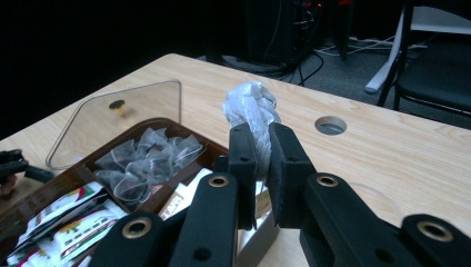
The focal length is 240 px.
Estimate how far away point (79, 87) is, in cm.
105.8
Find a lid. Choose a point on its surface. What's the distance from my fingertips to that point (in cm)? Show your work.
Where the fingertips would meet: pixel (254, 147), depth ~ 11.2 cm
Lid: pixel (130, 112), depth ~ 52.0 cm
Forward = object depth - fingertip depth = 52.0 - 11.2 = 40.8 cm
Right of the fingertips ~ -23.4 cm
Down from the fingertips ~ -5.0 cm
Distance = sqrt(forward**2 + right**2 + down**2) = sqrt(40.8**2 + (-23.4)**2 + (-5.0)**2) = 47.3 cm
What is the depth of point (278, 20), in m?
1.531
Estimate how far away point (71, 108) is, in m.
0.576
